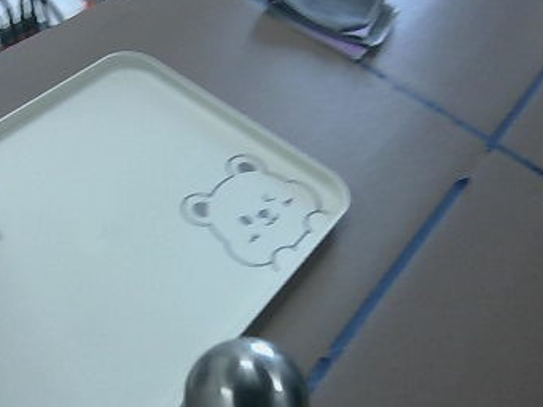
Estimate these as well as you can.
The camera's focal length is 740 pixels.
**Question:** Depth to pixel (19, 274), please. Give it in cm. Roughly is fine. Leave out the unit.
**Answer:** 49

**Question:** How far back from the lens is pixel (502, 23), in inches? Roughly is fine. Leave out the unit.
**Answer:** 36

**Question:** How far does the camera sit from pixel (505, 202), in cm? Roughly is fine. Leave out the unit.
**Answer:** 68

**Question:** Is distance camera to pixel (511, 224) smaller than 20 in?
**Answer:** No

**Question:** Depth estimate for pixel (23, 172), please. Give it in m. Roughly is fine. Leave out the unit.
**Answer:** 0.55

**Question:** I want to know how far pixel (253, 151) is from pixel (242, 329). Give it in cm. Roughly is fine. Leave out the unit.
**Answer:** 18

